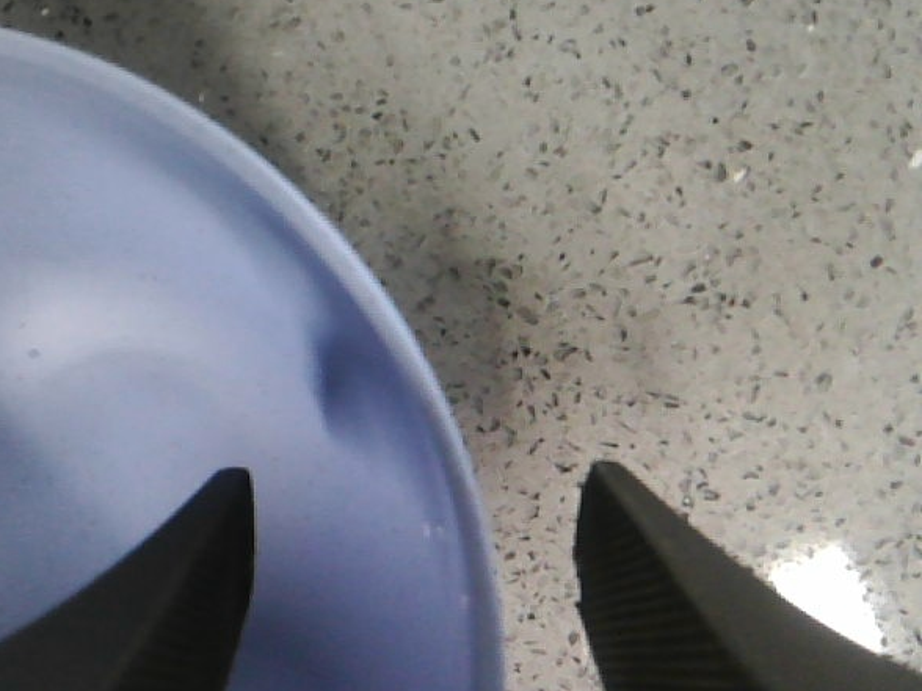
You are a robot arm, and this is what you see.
Input: From this vantage point, how far off is the bowl at pixel (107, 343), in inches? Round it.
Output: 6
Input: Can you confirm the bowl at pixel (107, 343) lies to the right of the end effector? Return a boolean.
Output: false
